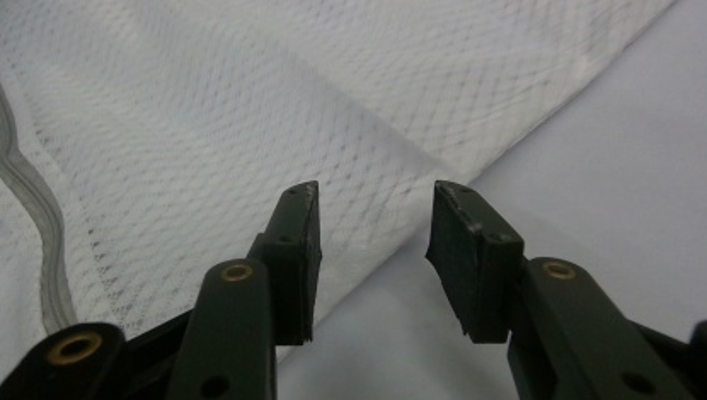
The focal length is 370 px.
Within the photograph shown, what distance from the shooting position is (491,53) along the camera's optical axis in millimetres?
157

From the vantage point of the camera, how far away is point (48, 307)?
11.6 cm

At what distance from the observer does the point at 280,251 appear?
0.07m

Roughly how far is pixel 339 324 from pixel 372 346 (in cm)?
1.3

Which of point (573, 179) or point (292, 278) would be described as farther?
point (573, 179)

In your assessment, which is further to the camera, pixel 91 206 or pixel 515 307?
pixel 91 206

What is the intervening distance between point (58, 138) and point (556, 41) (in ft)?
0.73

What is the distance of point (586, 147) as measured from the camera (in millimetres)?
135

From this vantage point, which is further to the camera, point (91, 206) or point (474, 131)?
point (91, 206)

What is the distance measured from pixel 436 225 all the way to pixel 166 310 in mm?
81

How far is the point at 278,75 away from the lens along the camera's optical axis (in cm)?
16.5

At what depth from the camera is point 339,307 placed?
12.1 centimetres

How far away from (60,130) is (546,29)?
22.4 cm

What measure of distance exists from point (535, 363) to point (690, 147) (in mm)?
120

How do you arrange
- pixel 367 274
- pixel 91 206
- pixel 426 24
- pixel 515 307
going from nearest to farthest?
pixel 515 307 < pixel 367 274 < pixel 91 206 < pixel 426 24

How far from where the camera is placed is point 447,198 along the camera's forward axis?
8.8cm

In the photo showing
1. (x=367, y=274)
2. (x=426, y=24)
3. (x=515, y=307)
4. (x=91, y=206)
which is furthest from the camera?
(x=426, y=24)

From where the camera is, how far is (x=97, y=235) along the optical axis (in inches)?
5.37

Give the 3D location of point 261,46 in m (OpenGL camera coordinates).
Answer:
(-0.043, 0.071, -0.172)

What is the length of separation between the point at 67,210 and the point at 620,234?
20.4cm

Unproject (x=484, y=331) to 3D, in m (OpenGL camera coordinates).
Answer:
(0.026, -0.026, -0.072)

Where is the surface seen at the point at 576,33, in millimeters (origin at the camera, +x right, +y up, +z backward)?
(94, 70, -154)

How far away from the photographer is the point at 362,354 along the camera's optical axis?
0.381ft
